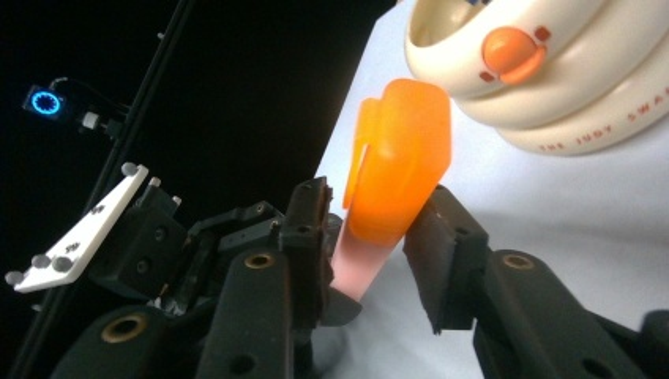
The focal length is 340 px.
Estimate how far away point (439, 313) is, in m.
0.08
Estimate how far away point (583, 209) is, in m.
0.17
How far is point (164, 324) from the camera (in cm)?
5.8
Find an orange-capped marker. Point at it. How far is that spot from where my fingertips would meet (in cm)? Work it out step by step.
Where the fingertips would meet: at (361, 209), depth ≈ 11.2 cm
Orange-capped marker: at (399, 161), depth ≈ 7.2 cm
Forward = object depth - fingertip depth = 7.2 - 11.2 = -4.0 cm
Right of the fingertips ≈ 0.5 cm
Down from the fingertips ≈ -1.2 cm
Straight-line distance = sqrt(forward^2 + right^2 + down^2) = sqrt((-4.0)^2 + 0.5^2 + (-1.2)^2) = 4.2 cm
